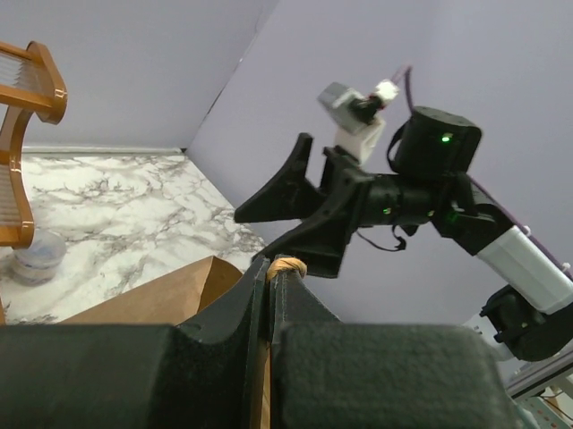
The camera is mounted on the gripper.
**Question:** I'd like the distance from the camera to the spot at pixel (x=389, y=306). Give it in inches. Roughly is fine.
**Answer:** 35 inches

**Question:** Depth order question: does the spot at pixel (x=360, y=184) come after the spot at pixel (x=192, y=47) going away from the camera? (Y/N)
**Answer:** N

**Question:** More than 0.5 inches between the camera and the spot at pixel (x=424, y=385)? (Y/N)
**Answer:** Y

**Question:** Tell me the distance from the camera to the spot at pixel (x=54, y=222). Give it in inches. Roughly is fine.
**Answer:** 23 inches

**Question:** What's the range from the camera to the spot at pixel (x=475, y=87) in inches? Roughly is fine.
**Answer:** 28 inches

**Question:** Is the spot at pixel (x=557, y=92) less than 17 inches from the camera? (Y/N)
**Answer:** N

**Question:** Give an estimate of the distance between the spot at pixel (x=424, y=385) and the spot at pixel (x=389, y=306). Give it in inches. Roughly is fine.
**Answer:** 36 inches

